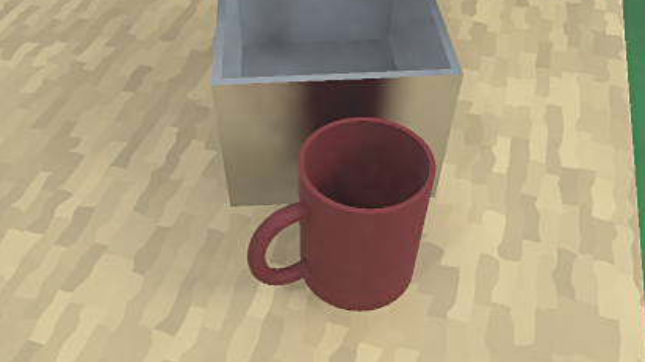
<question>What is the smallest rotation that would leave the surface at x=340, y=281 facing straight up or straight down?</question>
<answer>Around 90°</answer>
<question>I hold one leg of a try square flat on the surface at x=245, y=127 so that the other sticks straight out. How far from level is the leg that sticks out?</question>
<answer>Around 0°</answer>
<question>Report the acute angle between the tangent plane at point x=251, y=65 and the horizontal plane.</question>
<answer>Around 0°</answer>
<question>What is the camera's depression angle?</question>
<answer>Around 46°</answer>
